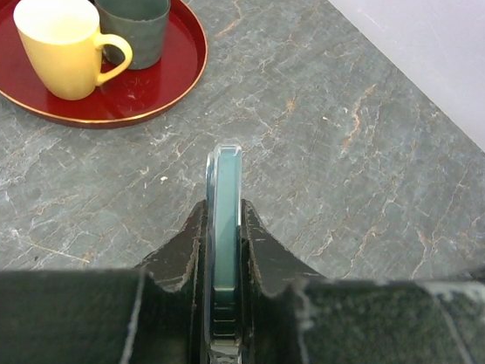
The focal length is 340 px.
The range from the camera to the red tray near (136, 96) is 0.452 m.
With respect to the gripper tips, the lateral displacement of the red tray is 0.122 m to the left.
